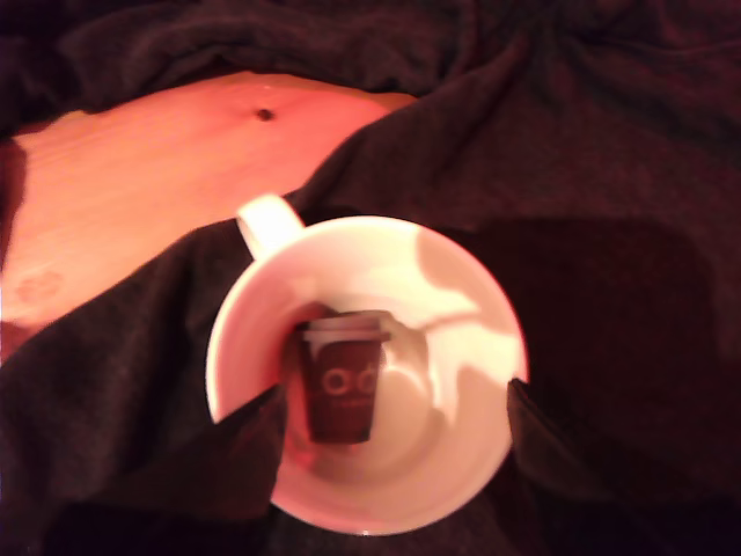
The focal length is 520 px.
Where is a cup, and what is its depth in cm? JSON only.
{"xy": [452, 353], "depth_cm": 16.8}
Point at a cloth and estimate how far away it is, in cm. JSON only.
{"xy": [567, 141], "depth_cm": 26.1}
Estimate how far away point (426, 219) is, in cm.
23.5
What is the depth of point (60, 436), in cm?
18.1
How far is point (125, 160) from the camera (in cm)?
23.4
